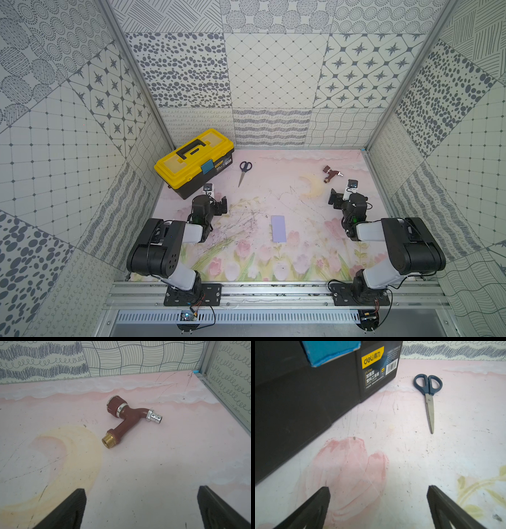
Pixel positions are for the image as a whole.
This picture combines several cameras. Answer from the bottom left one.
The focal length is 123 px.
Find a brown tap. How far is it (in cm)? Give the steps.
Pixel: (128, 419)
Edges: (115, 395), (131, 428)
Apparent size = sqrt((131 - 115)^2 + (428 - 395)^2) = 37 px
True size ≈ 7.1 cm
Distance = focal length * true size / apparent size = 123 * 7.1 / 37 = 23.6 cm
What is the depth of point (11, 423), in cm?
25.1
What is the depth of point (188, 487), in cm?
17.2
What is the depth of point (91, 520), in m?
0.15
